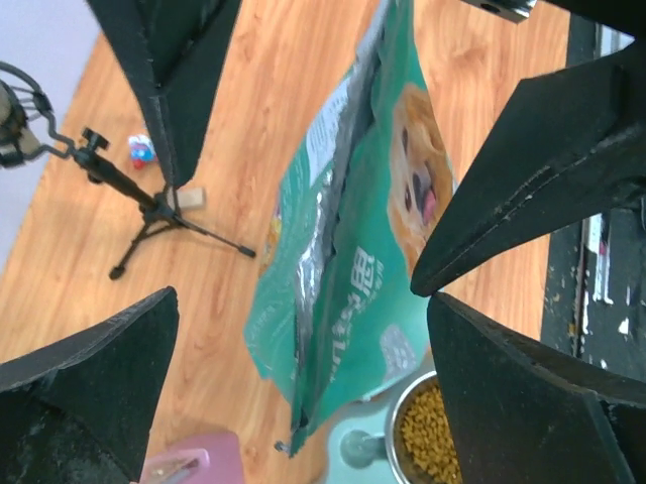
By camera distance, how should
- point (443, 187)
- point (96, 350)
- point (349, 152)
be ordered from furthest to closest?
point (443, 187) > point (349, 152) > point (96, 350)

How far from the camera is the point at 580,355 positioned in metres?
0.448

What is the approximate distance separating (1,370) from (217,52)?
0.103 m

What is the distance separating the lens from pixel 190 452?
1.388ft

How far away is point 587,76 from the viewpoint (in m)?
0.096

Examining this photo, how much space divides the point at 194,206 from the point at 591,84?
524 mm

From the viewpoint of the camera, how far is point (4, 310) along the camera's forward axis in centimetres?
58.4

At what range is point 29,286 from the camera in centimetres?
58.8

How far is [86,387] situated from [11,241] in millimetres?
671

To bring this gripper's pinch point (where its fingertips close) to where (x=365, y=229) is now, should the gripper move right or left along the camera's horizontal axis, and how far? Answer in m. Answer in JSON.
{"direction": "right", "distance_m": 0.026}

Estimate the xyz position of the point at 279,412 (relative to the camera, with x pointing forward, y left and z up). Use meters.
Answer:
(0.482, 0.049, -0.191)

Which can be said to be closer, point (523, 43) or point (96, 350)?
point (96, 350)

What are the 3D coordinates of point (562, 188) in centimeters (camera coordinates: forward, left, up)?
(9.7, -5.3, 1.2)

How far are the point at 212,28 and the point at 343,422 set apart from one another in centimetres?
38.3

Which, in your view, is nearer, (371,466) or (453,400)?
(453,400)

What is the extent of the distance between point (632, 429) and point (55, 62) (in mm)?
793

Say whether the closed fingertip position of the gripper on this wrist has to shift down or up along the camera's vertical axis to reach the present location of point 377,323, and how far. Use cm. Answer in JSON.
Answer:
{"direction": "down", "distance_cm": 2.5}

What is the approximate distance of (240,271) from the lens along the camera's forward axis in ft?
1.768

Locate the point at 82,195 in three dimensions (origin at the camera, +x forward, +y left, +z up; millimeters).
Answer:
(619, 350, 68)

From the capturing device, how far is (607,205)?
98 millimetres

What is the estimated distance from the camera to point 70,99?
0.677m

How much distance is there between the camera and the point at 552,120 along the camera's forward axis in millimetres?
103

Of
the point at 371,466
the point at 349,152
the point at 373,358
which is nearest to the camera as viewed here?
the point at 349,152

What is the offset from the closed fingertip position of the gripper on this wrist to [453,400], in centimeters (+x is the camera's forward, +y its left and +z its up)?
(-2.5, -4.4, -2.6)

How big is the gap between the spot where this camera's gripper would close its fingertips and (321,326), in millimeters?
13
